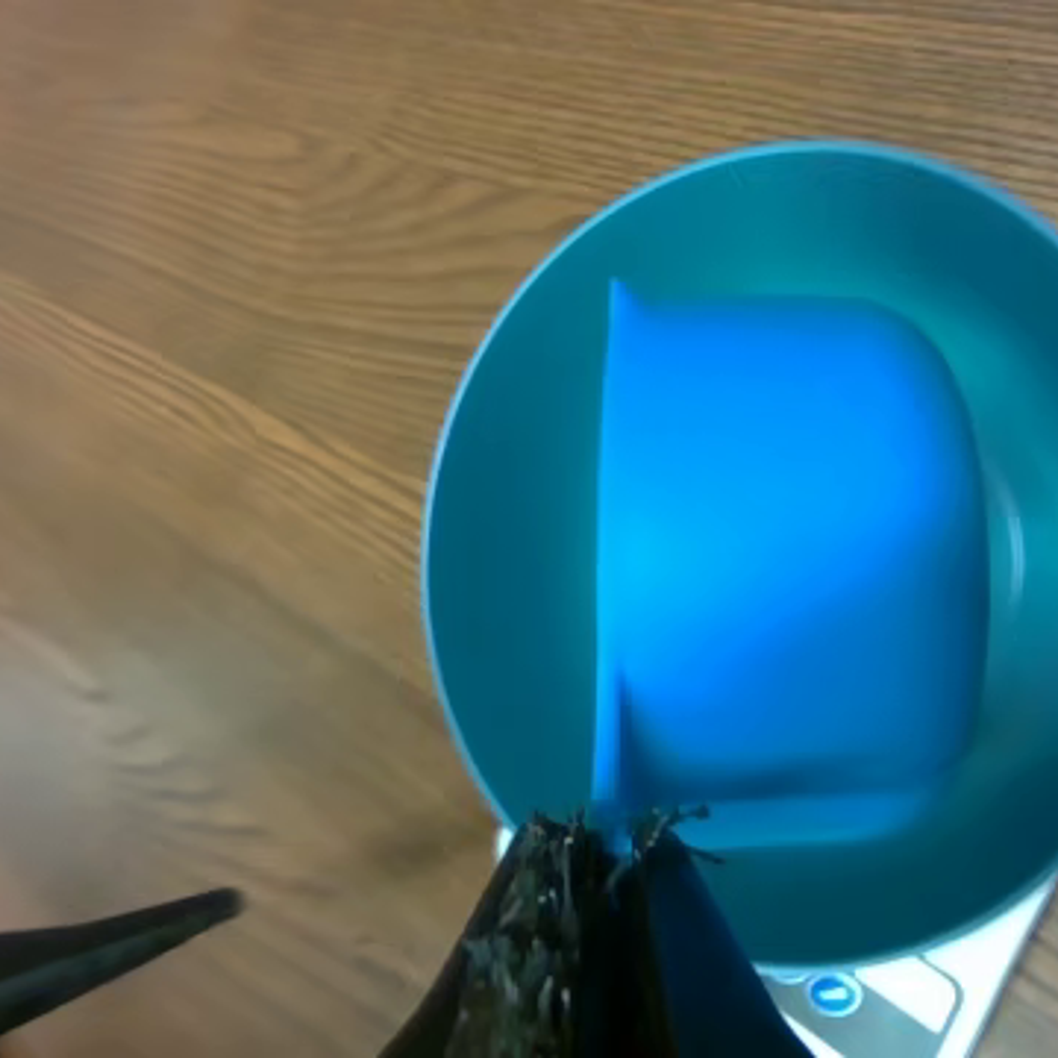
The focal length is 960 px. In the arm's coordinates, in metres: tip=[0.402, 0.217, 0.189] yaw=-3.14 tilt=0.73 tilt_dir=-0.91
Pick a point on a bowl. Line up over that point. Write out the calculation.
Bowl: at (856, 221)
Going straight down, the gripper lands at: (967, 730)
Gap right in the image ≈ -0.005 m
Gap up in the image ≈ 0.114 m
Image right, in the arm's axes = (cos(yaw), sin(yaw)) = (cos(-3.14), sin(-3.14)) = (-1.000, -0.002)
Image up, in the arm's axes = (-sin(yaw), cos(yaw)) = (0.002, -1.000)
Move = gap right × image right + gap up × image up = -0.005 × (-1.000, -0.002) + 0.114 × (0.002, -1.000) = (0.005, -0.114) m
Goal = tip + move = (0.402, 0.217) + (0.005, -0.114) = (0.407, 0.103) m
Distance to move = √(0.005² + (-0.114)²) = 0.114 m
Lined up before the move (within 0.02 m)? 0.114 ≥ 0.02, so no
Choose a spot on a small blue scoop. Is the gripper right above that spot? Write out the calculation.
Small blue scoop: at (792, 501)
Going straight down, the gripper lands at: (967, 730)
Gap right in the image ≈ 0.012 m (measured in the arm's xy plane; from this camera angle, the point appears left of the landing spot)
Gap up in the image ≈ 0.039 m
Image right, in the arm's axes = (cos(yaw), sin(yaw)) = (cos(-3.14), sin(-3.14)) = (-1.000, -0.002)
Image up, in the arm's axes = (-sin(yaw), cos(yaw)) = (0.002, -1.000)
Move = gap right × image right + gap up × image up = 0.012 × (-1.000, -0.002) + 0.039 × (0.002, -1.000) = (-0.012, -0.039) m
Goal = tip + move = (0.402, 0.217) + (-0.012, -0.039) = (0.390, 0.178) m
Distance to move = √((-0.012)² + (-0.039)²) = 0.041 m
Lined up (within 0.02 m)? 0.041 ≥ 0.02, so no
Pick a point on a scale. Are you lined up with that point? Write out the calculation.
Scale: at (903, 1009)
Going straight down, the gripper lands at: (967, 730)
Gap right in the image ≈ -0.014 m
Gap up in the image ≈ -0.071 m
Image right, in the arm's axes = (cos(yaw), sin(yaw)) = (cos(-3.14), sin(-3.14)) = (-1.000, -0.002)
Image up, in the arm's axes = (-sin(yaw), cos(yaw)) = (0.002, -1.000)
Move = gap right × image right + gap up × image up = -0.014 × (-1.000, -0.002) + (-0.071) × (0.002, -1.000) = (0.014, 0.071) m
Goal = tip + move = (0.402, 0.217) + (0.014, 0.071) = (0.416, 0.288) m
Distance to move = √(0.014² + 0.071²) = 0.072 m
Lined up (within 0.02 m)? 0.072 ≥ 0.02, so no
